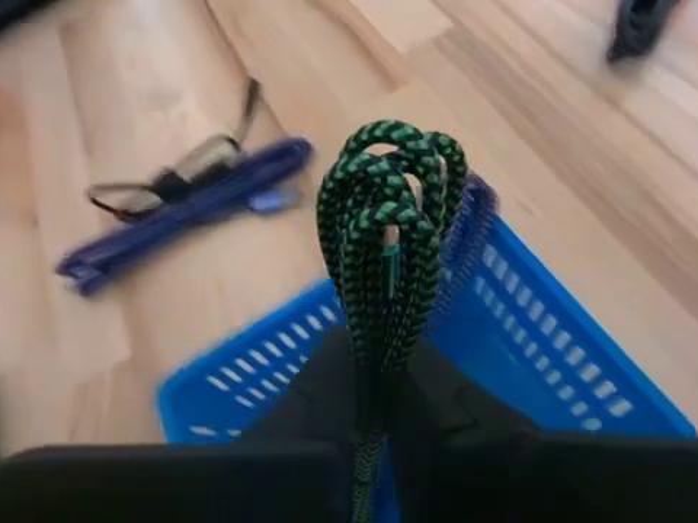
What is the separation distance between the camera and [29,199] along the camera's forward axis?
13.21 inches

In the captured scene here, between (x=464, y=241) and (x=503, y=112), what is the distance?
0.13 m

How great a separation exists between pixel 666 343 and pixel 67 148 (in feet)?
1.31

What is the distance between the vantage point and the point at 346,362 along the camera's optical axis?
0.275 feet

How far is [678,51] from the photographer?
272 mm

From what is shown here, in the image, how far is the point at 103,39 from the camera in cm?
40.6

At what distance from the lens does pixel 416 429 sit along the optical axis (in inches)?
2.77

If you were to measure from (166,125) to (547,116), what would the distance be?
0.833 ft

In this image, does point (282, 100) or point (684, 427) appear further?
point (282, 100)

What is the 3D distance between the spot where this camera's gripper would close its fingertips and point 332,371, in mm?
31

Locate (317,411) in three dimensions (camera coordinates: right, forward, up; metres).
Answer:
(-0.004, 0.065, -0.021)

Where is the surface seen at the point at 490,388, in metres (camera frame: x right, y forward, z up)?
(0.062, 0.210, -0.056)

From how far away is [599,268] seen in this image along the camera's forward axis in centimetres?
22.7

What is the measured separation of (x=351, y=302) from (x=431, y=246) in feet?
0.06

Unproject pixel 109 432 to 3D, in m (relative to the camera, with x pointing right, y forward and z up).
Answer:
(-0.127, 0.241, -0.091)

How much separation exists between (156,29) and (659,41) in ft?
1.21

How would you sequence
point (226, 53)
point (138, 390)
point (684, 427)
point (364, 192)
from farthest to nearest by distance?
point (226, 53)
point (138, 390)
point (684, 427)
point (364, 192)

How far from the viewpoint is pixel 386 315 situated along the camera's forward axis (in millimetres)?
82

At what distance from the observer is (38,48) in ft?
1.39

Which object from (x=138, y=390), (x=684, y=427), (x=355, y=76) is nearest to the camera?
(x=684, y=427)

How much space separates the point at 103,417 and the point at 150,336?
0.05 meters

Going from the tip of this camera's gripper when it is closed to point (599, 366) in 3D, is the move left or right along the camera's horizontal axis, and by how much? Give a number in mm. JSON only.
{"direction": "right", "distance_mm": 82}

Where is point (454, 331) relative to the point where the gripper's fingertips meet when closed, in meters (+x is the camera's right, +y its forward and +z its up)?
(0.045, 0.115, -0.014)

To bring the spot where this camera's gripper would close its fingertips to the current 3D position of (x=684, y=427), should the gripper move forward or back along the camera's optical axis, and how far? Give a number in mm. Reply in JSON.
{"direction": "forward", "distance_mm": 33}

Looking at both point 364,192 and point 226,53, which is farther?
point 226,53

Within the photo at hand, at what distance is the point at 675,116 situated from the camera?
254 mm

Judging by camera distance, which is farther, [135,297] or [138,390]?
[135,297]
